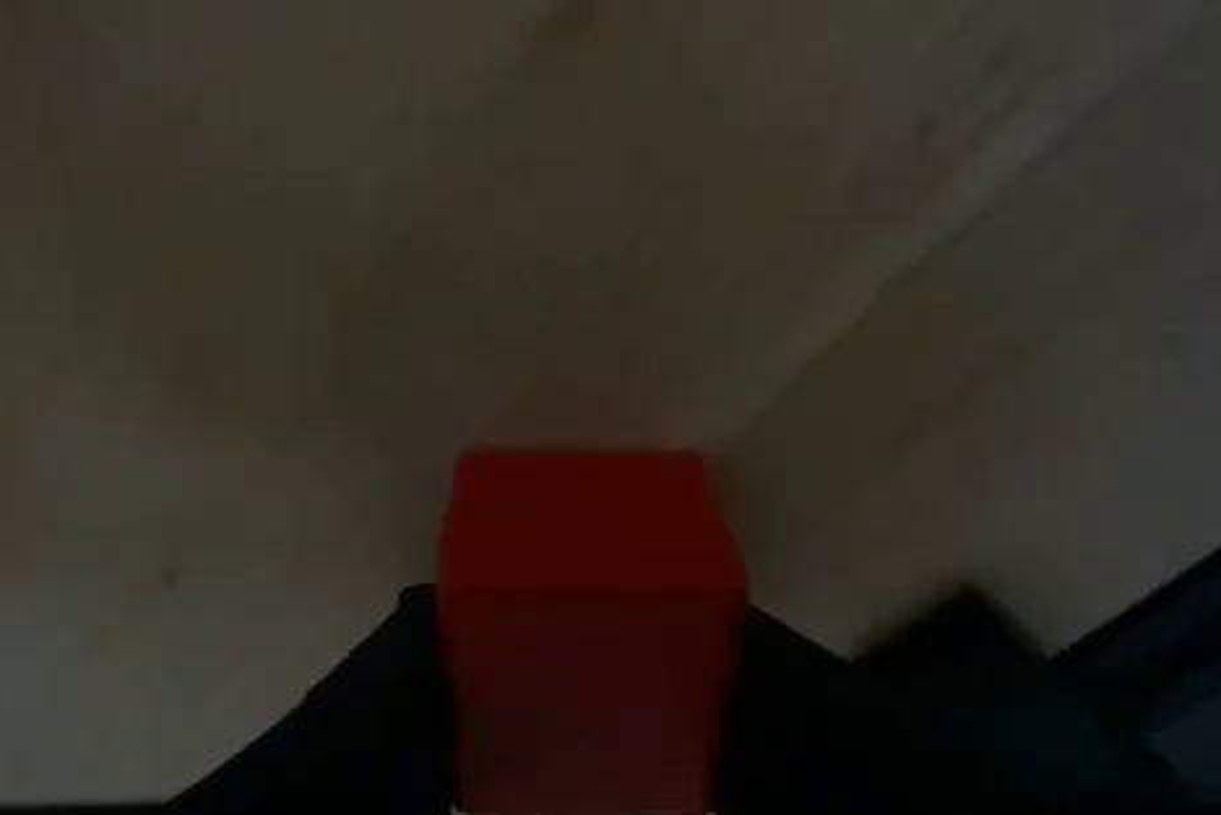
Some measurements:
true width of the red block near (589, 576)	29 millimetres.
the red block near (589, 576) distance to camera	85 millimetres.
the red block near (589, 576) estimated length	42 millimetres.
